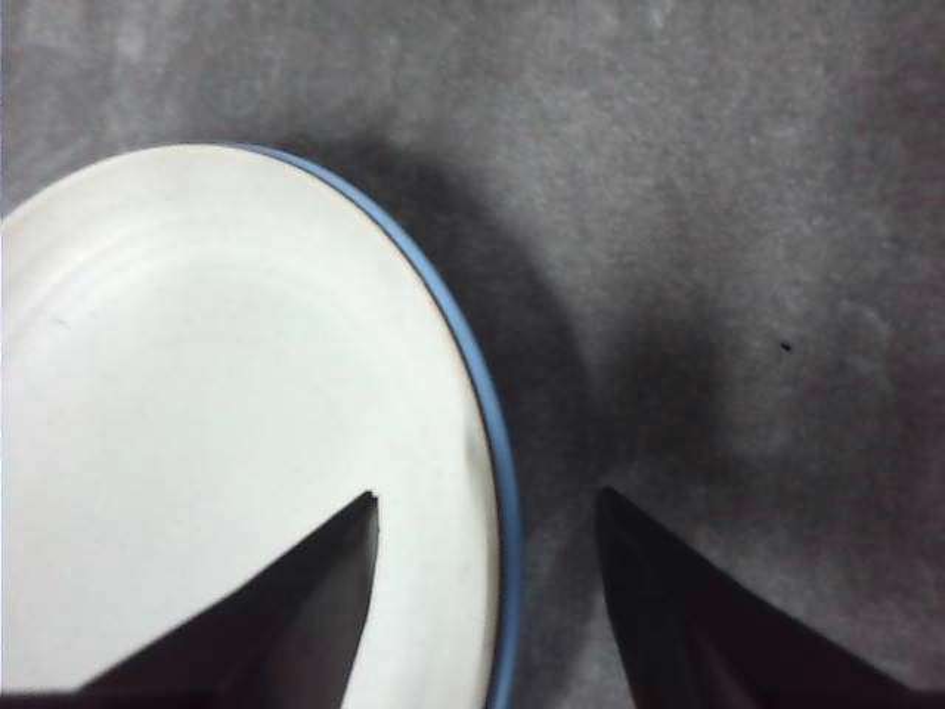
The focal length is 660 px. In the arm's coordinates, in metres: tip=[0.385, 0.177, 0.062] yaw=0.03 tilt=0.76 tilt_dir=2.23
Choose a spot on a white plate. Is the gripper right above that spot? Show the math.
White plate: at (238, 355)
Where the gripper would land: (496, 512)
Gap right in the image ≈ -0.087 m
Gap up in the image ≈ 0.041 m
Image right, in the arm's axes = (cos(yaw), sin(yaw)) = (cos(0.03), sin(0.03)) = (1.000, 0.030)
Image up, in the arm's axes = (-sin(yaw), cos(yaw)) = (-0.030, 1.000)
Move = gap right · image right + gap up · image up = -0.087 · (1.000, 0.030) + 0.041 · (-0.030, 1.000) = (-0.088, 0.038) m
Target = tip + move = (0.385, 0.177) + (-0.088, 0.038) = (0.297, 0.215) m
Length of the move = √((-0.088)² + 0.038²) = 0.096 m
Lined up (within 0.02 m)? 0.096 ≥ 0.02, so no
